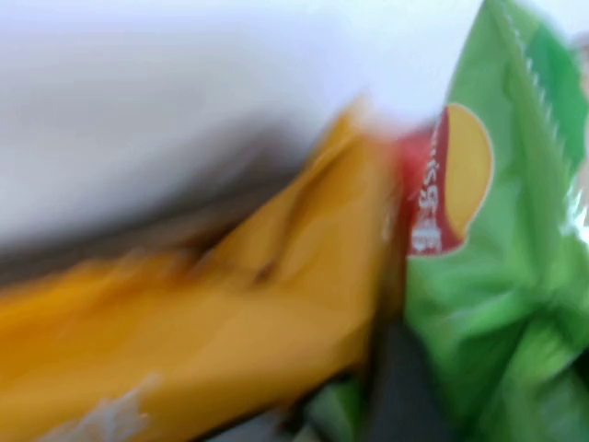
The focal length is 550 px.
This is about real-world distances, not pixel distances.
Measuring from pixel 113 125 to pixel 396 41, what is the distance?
4.92 inches

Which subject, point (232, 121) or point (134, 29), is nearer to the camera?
point (134, 29)

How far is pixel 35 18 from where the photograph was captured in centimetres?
13.0

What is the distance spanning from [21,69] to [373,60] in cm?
14.2

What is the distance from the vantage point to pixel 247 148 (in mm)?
216

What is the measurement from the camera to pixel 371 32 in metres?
0.22

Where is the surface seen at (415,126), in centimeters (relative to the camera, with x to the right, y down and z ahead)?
(6.6, -5.4, 29.4)

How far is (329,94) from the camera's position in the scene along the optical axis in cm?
22.9

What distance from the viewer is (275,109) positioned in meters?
0.21

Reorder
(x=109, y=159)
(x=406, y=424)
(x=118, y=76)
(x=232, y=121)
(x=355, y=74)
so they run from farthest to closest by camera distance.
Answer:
(x=355, y=74)
(x=232, y=121)
(x=109, y=159)
(x=118, y=76)
(x=406, y=424)

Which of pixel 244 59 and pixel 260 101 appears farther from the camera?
pixel 260 101

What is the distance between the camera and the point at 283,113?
21.7 centimetres

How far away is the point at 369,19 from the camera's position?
0.21m

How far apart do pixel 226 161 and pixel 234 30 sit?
5.5cm

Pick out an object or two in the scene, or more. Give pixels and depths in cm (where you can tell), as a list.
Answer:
- green bag (497, 277): 9.0 cm
- orange bag (231, 314)

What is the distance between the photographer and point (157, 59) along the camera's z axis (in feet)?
0.53

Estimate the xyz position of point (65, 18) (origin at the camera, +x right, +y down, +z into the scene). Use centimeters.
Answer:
(-5.4, -5.0, 13.4)

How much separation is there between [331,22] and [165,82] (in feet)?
0.21
